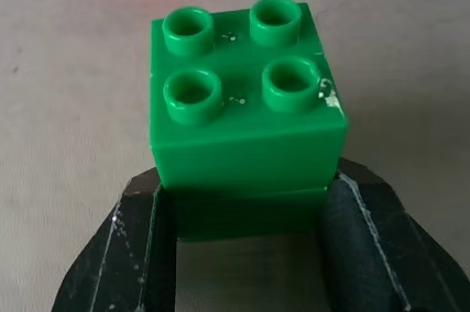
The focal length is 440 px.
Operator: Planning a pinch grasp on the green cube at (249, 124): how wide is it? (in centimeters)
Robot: That'd be about 3.3 centimeters.
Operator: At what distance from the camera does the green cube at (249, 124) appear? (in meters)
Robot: Looks like 0.074 meters.
